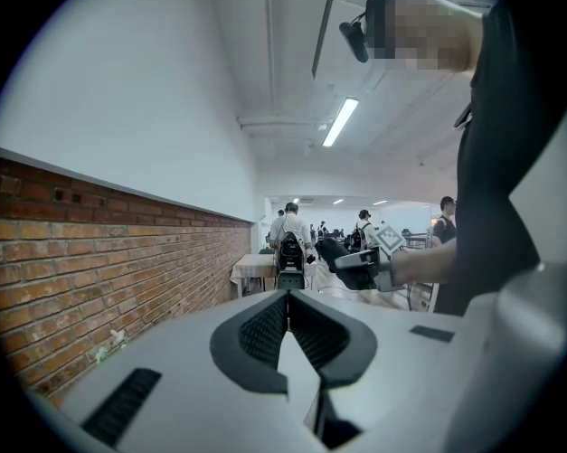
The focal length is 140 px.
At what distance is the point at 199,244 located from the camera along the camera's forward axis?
3.654ft

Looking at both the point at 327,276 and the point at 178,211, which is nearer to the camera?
the point at 178,211

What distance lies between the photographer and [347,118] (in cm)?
161.6

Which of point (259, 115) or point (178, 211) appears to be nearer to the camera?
point (178, 211)

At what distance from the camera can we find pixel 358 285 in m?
0.293

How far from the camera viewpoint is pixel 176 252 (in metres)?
0.809

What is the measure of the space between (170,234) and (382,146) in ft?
15.263

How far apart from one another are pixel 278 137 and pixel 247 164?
0.913 meters

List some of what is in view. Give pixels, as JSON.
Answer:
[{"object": "brick wall", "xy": [100, 274]}]

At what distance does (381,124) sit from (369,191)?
6.081 ft

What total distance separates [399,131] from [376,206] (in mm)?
3330

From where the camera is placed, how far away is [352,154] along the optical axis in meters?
3.453

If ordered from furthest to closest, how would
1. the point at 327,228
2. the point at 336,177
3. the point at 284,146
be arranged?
1. the point at 327,228
2. the point at 336,177
3. the point at 284,146

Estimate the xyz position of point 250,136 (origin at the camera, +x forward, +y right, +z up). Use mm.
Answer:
(2426, -657, 1804)

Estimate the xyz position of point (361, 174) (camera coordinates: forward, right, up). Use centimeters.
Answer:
(347.7, 222.7, 147.4)

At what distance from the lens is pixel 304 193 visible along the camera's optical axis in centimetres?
343.5

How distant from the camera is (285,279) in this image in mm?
1501

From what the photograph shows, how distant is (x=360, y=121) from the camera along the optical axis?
6.993 ft
